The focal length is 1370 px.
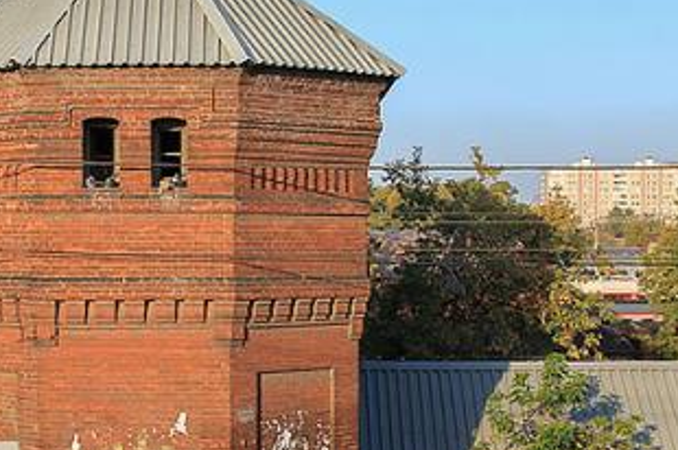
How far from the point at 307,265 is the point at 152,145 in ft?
6.60

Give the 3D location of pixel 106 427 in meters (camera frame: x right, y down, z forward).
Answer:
(-2.21, 1.93, 12.89)

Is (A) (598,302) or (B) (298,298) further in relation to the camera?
(A) (598,302)

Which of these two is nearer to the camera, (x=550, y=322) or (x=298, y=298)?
(x=298, y=298)

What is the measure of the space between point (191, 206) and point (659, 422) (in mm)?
9312

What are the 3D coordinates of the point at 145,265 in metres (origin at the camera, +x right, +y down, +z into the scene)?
(-1.83, 0.38, 12.87)

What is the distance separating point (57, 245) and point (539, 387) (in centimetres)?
869

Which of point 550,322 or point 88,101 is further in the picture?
point 550,322

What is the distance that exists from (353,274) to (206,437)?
8.01 feet

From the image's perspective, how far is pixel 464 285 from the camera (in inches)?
1034

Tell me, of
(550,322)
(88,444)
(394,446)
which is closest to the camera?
(88,444)

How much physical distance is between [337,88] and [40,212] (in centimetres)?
328

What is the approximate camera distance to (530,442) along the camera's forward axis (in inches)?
730

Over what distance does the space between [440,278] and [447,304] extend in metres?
0.67

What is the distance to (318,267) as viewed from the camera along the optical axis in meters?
13.9

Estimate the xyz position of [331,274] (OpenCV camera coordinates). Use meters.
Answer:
(-0.08, 0.50, 14.01)

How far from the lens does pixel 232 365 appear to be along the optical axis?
13.0 meters

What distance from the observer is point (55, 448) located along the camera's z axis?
1286 centimetres

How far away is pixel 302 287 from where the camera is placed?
44.7ft

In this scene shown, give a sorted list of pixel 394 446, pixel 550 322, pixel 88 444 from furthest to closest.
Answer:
pixel 550 322
pixel 394 446
pixel 88 444

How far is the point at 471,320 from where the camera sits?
2669 centimetres

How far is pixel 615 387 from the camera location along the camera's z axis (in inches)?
798

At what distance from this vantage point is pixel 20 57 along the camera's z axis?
41.8ft
